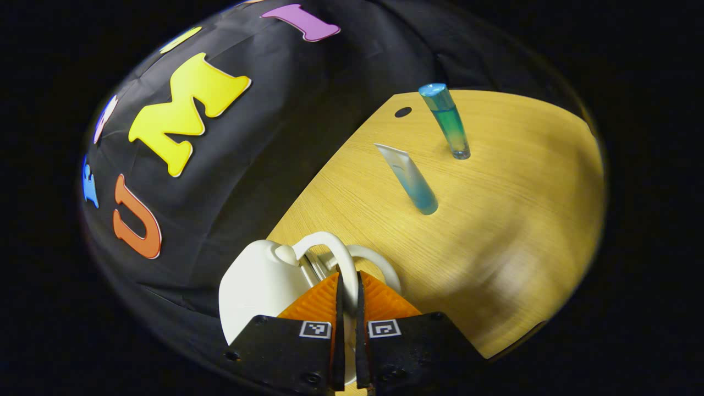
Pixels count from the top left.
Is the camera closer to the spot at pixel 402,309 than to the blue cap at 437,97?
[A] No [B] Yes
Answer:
B
